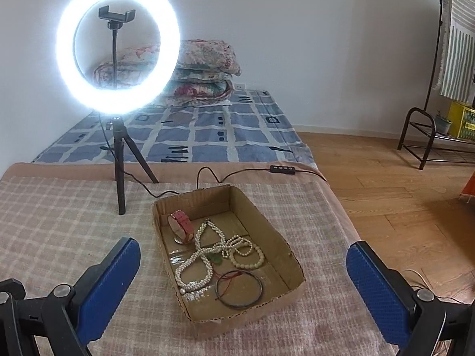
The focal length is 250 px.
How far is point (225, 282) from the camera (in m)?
0.351
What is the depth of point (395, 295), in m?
0.063
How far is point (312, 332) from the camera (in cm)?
28.9
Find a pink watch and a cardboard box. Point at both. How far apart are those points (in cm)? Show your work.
Pink watch: at (181, 225), depth ~ 39.1 cm
Cardboard box: at (226, 205), depth ~ 50.3 cm
Gap across the image ~ 7.0 cm
Depth gap = 50.3 - 39.1 = 11.2 cm
Straight-line distance = sqrt(gap across the image**2 + depth gap**2) = sqrt(7.0**2 + 11.2**2) = 13.2 cm
